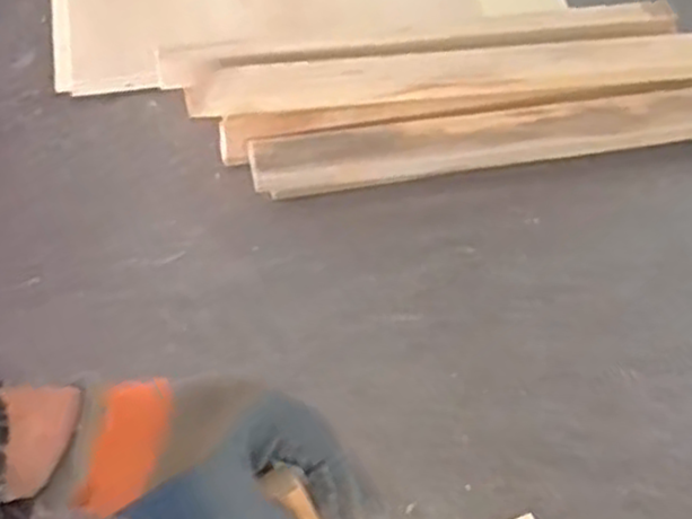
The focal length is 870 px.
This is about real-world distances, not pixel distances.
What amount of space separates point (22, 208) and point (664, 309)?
0.511 m

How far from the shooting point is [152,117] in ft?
2.391

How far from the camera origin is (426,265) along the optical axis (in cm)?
67.3

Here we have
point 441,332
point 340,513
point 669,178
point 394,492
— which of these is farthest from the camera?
point 669,178

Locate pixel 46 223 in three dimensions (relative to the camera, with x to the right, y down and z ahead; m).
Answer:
(-0.236, -0.028, 0.687)

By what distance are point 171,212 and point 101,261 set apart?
6.6 centimetres

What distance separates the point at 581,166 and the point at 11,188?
468 millimetres

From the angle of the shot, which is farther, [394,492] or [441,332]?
[441,332]

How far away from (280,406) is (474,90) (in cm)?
38.5

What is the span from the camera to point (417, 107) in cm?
69.7

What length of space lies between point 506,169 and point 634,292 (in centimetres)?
14.1

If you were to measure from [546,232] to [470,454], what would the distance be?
19.4 cm

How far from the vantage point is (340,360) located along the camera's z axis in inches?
24.95

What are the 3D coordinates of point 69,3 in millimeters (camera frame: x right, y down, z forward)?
(-247, -228, 778)

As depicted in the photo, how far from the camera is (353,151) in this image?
2.255ft

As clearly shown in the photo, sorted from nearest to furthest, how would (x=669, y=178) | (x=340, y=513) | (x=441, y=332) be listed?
1. (x=340, y=513)
2. (x=441, y=332)
3. (x=669, y=178)

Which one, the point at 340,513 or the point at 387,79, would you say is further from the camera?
the point at 387,79

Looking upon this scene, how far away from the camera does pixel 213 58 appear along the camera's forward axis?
687 millimetres

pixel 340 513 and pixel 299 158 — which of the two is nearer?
pixel 340 513

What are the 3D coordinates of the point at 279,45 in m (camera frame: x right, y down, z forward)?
(-0.053, -0.171, 0.694)

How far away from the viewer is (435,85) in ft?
2.297

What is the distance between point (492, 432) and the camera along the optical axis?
0.616m

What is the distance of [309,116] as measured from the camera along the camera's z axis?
2.248ft
